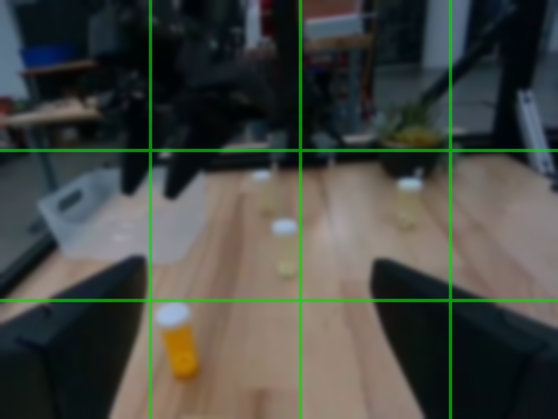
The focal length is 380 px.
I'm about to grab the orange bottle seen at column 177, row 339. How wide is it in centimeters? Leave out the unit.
2.2
